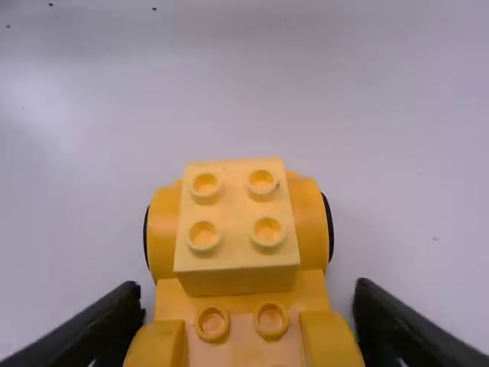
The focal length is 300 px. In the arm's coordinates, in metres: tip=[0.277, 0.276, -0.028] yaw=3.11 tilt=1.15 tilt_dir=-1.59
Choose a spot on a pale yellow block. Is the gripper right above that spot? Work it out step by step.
Pale yellow block: at (237, 228)
Spot straight below the gripper: (247, 297)
Offset right in the image ≈ -0.002 m
Offset up in the image ≈ 0.007 m
Image right, in the arm's axes = (cos(yaw), sin(yaw)) = (cos(3.11), sin(3.11)) = (-1.000, 0.032)
Image up, in the arm's axes = (-sin(yaw), cos(yaw)) = (-0.032, -1.000)
Move = offset right × image right + offset up × image up = -0.002 × (-1.000, 0.032) + 0.007 × (-0.032, -1.000) = (0.002, -0.007) m
Goal = tip + move = (0.277, 0.276) + (0.002, -0.007) = (0.279, 0.269) m
Length of the move = √(0.002² + (-0.007)²) = 0.007 m
Lined up (within 0.02 m)? 0.007 < 0.02, so yes
